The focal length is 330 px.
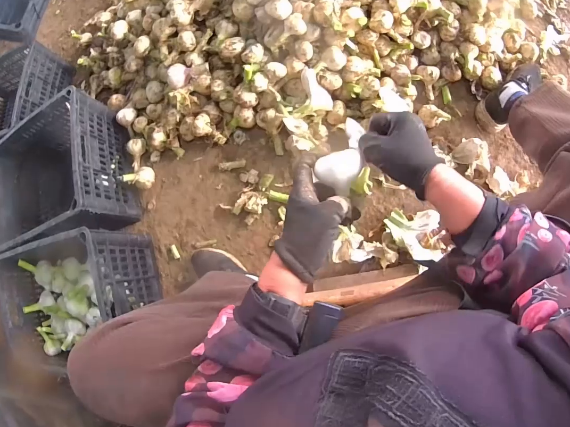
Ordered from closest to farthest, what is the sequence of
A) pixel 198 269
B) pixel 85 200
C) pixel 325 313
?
pixel 325 313, pixel 85 200, pixel 198 269

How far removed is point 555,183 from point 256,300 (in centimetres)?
42.7

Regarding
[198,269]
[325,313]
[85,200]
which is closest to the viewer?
[325,313]

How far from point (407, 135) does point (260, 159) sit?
0.444 metres

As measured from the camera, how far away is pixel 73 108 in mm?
593

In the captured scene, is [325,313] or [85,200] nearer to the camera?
[325,313]

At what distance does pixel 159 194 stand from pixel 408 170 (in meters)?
0.620

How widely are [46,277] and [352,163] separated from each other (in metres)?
0.904

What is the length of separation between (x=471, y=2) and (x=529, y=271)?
636mm

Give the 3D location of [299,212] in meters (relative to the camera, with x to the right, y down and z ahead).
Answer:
(0.016, -0.001, 0.359)

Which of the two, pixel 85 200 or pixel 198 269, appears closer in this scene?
pixel 85 200

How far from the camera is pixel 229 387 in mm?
294

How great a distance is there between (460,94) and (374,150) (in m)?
0.482

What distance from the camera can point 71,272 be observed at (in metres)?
0.742

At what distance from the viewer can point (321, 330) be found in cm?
34.3

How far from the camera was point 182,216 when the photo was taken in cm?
76.5

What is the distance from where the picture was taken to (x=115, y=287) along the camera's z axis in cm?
58.0

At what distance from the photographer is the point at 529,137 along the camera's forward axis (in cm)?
46.5

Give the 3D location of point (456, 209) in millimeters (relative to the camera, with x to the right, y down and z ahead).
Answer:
(188, -2, 326)

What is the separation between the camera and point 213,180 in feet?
2.498

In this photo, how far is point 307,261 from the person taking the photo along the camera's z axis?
0.353 m

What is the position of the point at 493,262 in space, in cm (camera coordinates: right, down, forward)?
(21.9, 5.6, 29.4)
